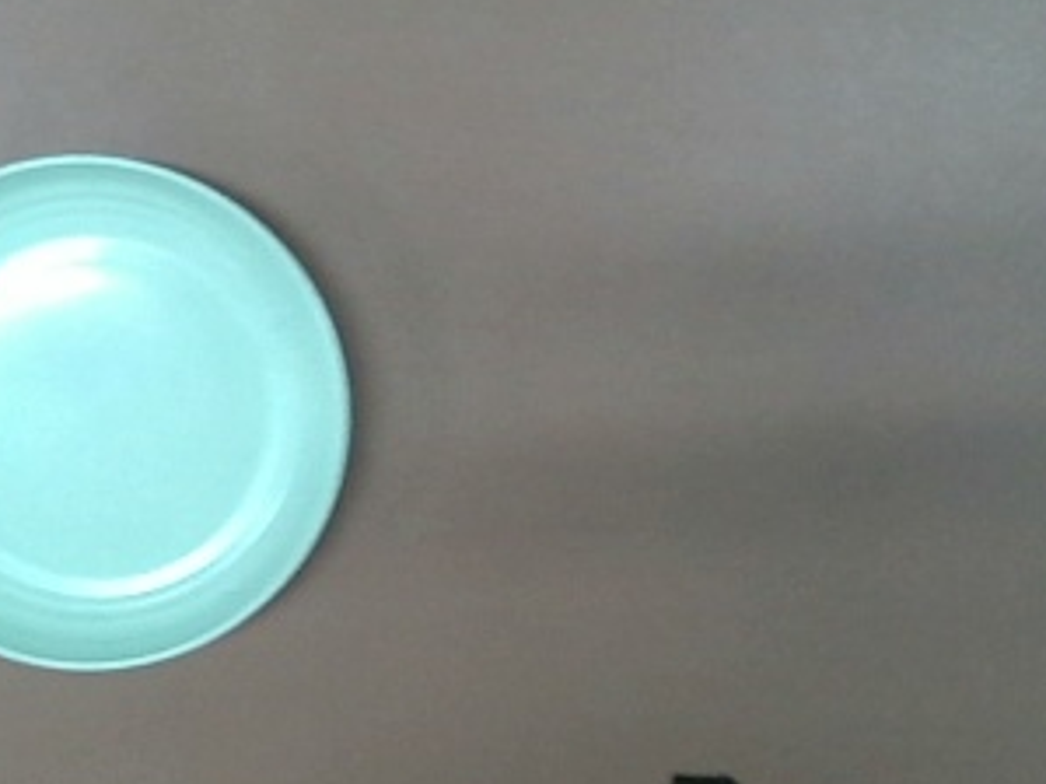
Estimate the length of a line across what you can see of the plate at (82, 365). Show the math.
Physical size: about 19.7 cm
Edges: (83, 159), (83, 666)
Size in pixels = 666 - 159 = 507 px
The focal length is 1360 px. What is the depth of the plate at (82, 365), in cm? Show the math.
Distance from the camera = focal length * physical size / size in pixels = 1360 * 19.7 / 507 = 52.8 cm
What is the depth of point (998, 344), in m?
0.552
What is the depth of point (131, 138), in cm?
53.2
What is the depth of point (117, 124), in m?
0.531
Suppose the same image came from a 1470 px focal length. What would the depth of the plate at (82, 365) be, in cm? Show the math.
Distance from the camera = focal length * physical size / size in pixels = 1470 * 19.7 / 507 = 57.1 cm
